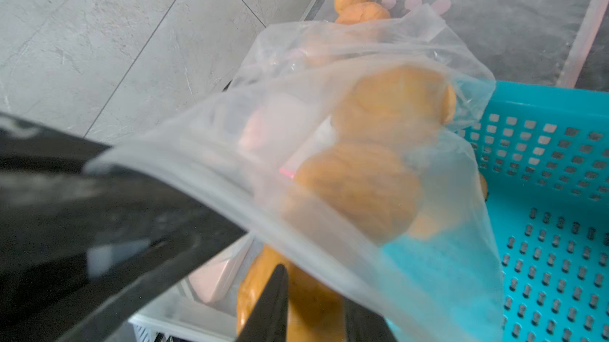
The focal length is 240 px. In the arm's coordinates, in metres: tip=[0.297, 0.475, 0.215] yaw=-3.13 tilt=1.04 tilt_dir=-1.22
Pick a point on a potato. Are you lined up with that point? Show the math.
Potato: pixel (314, 320)
Where the gripper would land if lowered straight down: (320, 275)
Error right in the picture ≈ 0.004 m
Error up in the picture ≈ -0.012 m
Picture right, in the arm's axes = (cos(yaw), sin(yaw)) = (cos(-3.13), sin(-3.13)) = (-1.000, -0.012)
Picture up, in the arm's axes = (-sin(yaw), cos(yaw)) = (0.012, -1.000)
Move = error right * picture right + error up * picture up = 0.004 * (-1.000, -0.012) + (-0.012) * (0.012, -1.000) = (-0.004, 0.012) m
New position = tip + move = (0.297, 0.475) + (-0.004, 0.012) = (0.293, 0.487) m
Length of the move = sqrt((-0.004)^2 + 0.012^2) = 0.013 m
Lined up (within 0.02 m)? 0.013 < 0.02, so yes
